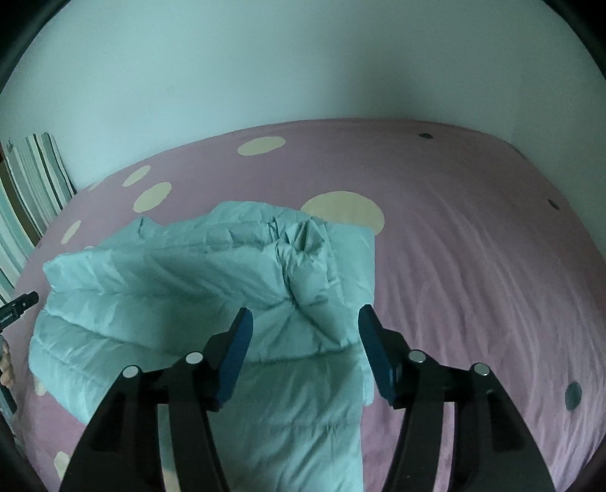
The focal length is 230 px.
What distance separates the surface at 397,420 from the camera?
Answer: 129 mm
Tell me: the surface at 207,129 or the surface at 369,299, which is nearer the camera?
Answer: The surface at 369,299
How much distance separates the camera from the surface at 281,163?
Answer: 380 mm
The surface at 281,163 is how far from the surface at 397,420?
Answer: 391 mm
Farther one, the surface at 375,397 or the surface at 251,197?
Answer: The surface at 251,197
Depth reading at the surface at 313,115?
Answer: 517 mm
